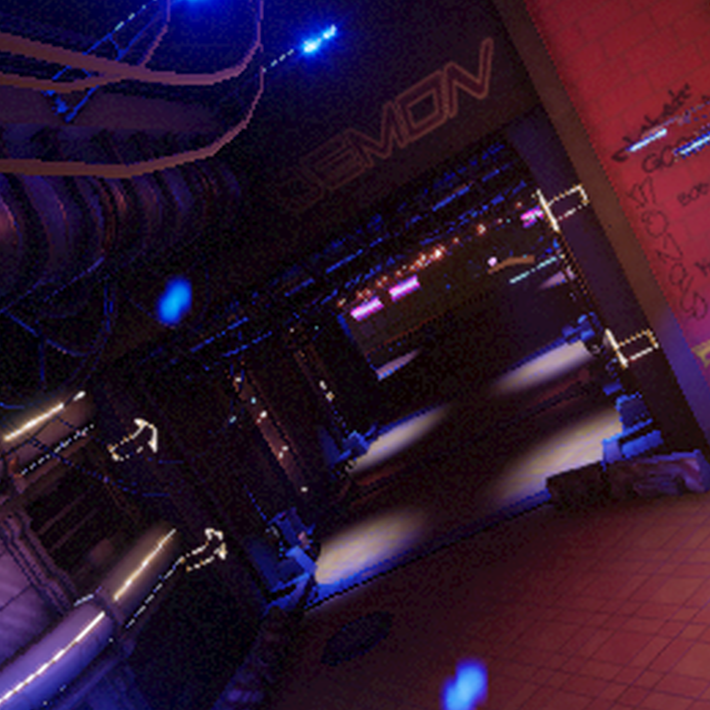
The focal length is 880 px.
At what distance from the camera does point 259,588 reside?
27.3 metres

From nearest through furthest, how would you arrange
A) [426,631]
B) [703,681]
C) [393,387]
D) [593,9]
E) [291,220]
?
1. [703,681]
2. [593,9]
3. [426,631]
4. [291,220]
5. [393,387]

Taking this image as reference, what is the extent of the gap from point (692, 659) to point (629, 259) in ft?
28.0

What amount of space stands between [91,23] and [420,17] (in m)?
8.13

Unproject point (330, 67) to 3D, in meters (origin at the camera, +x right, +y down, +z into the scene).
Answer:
(-0.67, -6.56, 21.65)

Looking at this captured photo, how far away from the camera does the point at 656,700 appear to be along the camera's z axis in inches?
550

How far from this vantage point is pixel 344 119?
21731mm

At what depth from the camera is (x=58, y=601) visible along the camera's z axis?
19.9 meters

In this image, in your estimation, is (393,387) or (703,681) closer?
(703,681)

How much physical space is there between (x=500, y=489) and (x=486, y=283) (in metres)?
46.6

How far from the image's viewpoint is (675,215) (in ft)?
63.1

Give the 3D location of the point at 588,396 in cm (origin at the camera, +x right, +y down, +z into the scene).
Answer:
(801, 165, 3119)

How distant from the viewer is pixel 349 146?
21799mm

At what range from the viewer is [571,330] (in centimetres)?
3993

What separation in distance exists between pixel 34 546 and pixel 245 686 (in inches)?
248

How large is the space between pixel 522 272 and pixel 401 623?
50.1m

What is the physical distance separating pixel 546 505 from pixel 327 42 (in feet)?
42.5

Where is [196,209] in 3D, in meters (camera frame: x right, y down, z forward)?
(-3.26, -2.80, 18.02)

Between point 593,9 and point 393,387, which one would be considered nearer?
point 593,9

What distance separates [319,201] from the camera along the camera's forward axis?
2211cm

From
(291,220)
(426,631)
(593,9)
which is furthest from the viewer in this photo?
(291,220)

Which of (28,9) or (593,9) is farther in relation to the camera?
(28,9)

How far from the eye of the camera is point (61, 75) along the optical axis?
42.7 ft
